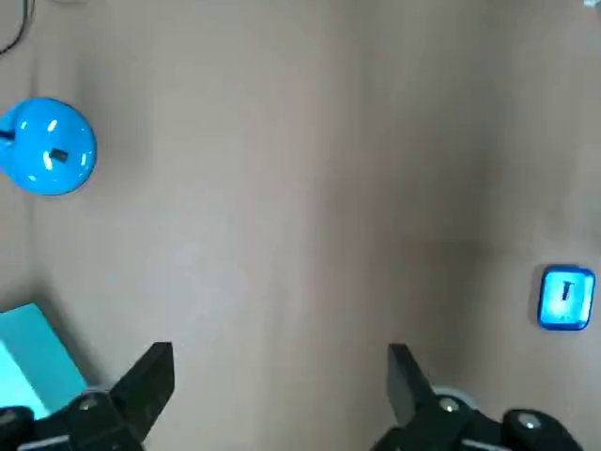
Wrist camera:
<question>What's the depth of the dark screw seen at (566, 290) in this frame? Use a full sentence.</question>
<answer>Relative to the camera, the dark screw seen at (566, 290) sits at a depth of 0.601m.</answer>
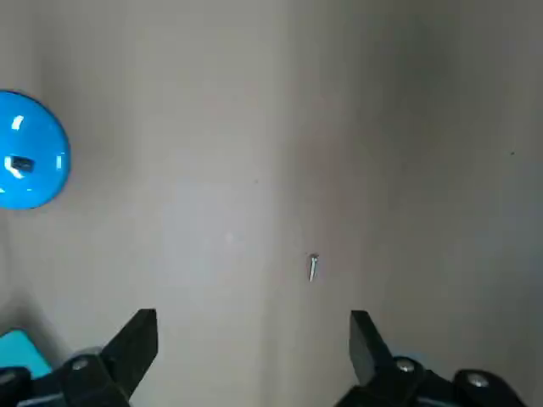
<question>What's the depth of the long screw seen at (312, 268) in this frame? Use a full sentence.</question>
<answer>Relative to the camera, the long screw seen at (312, 268) sits at a depth of 0.417m.</answer>
